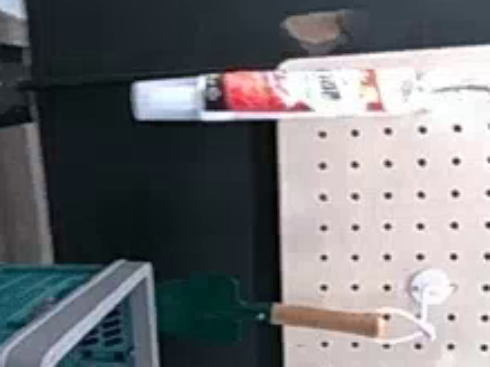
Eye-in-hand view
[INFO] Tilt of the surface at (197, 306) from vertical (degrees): 6
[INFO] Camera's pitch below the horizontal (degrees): 5
